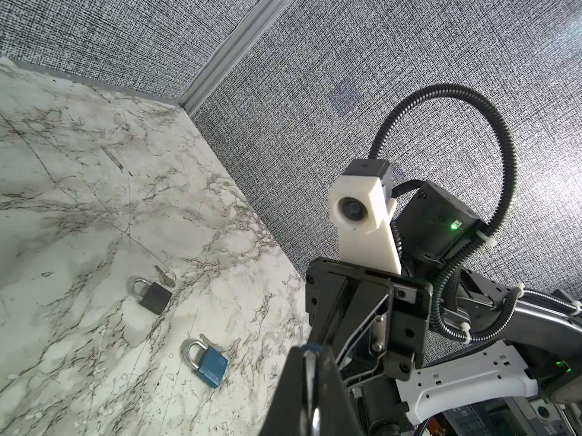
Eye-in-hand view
To push the small grey padlock at 154,300 out of the shot without it ever being centred, should the camera turn right or left? -> right
If the image were displayed upside down on a monitor, which of the small grey padlock at 154,300 or the small blue padlock at 211,366 would a viewer see further up the screen? -> the small blue padlock
